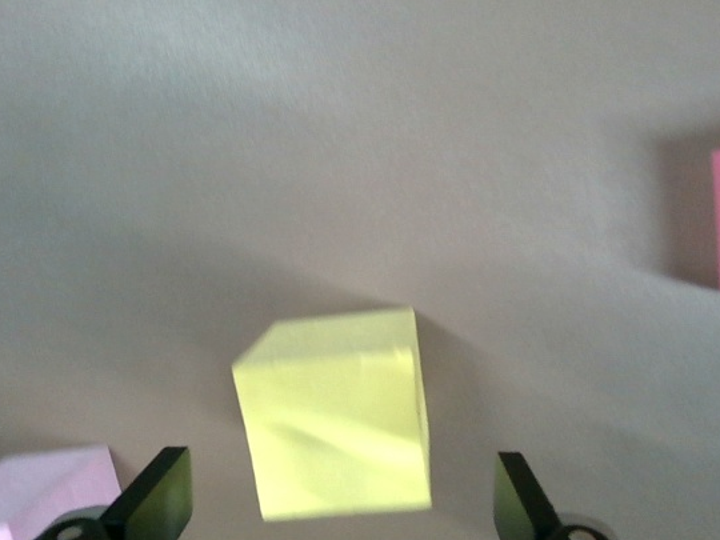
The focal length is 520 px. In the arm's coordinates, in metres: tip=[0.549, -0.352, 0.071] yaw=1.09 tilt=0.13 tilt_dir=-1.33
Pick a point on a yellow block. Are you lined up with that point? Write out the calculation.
Yellow block: at (335, 419)
Spot straight below the gripper: (351, 450)
Gap right in the image ≈ -0.005 m
Gap up in the image ≈ 0.012 m
Image right, in the arm's axes = (cos(yaw), sin(yaw)) = (cos(1.09), sin(1.09)) = (0.462, 0.887)
Image up, in the arm's axes = (-sin(yaw), cos(yaw)) = (-0.887, 0.462)
Move = gap right · image right + gap up · image up = -0.005 · (0.462, 0.887) + 0.012 · (-0.887, 0.462) = (-0.013, 0.001) m
Target = tip + move = (0.549, -0.352) + (-0.013, 0.001) = (0.536, -0.351) m
Length of the move = √((-0.013)² + 0.001²) = 0.013 m
Lined up (within 0.02 m)? 0.013 < 0.02, so yes
